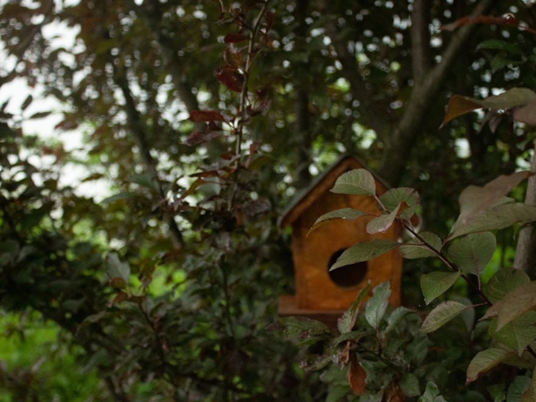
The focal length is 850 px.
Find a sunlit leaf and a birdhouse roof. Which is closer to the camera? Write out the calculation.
Sunlit leaf: at (521, 301), depth ≈ 68.0 cm
Birdhouse roof: at (321, 188), depth ≈ 105.7 cm
Comparison: 68.0 < 105.7
Closer: sunlit leaf
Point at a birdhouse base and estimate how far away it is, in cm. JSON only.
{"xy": [315, 315], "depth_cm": 106.7}
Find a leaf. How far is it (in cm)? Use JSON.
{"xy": [498, 218], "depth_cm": 69.4}
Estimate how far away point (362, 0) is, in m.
1.37
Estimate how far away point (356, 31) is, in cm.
137.8
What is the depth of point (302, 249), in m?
1.12
